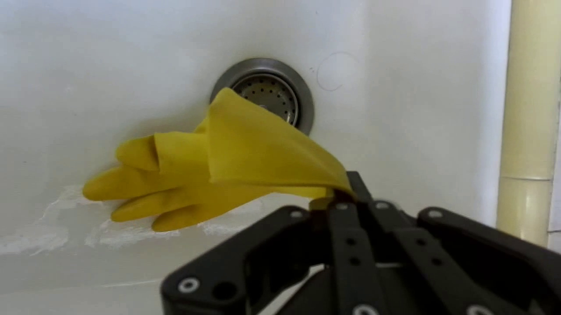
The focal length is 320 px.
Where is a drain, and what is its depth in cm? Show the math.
Position in the image: (305, 103)
Edges: (223, 73), (313, 105)
Size in the image = sqrt((313 - 223)^2 + (105 - 73)^2) = 96 px
True size ≈ 10.2 cm
Distance from the camera = focal length * true size / size in the image = 320 * 10.2 / 96 = 34.0 cm
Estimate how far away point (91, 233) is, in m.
0.33
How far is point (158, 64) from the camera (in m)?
0.32
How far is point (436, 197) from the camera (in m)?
0.38
